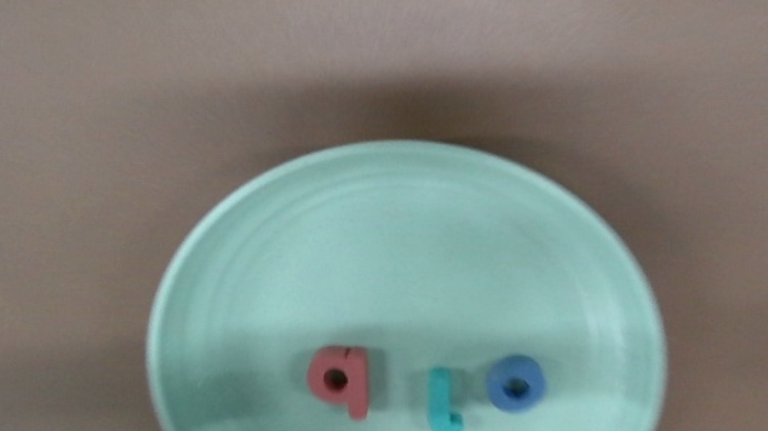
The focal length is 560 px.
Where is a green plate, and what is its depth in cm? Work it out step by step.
Location: (427, 254)
Endpoints: (147, 358), (664, 358)
Apparent span = 664 - 147 = 517 px
Actual span ≈ 19.4 cm
Depth = focal length · actual span / apparent span = 560 · 19.4 / 517 = 21.0 cm
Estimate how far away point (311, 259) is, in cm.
21.2
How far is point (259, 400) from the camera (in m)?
0.24
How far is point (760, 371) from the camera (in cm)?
24.3
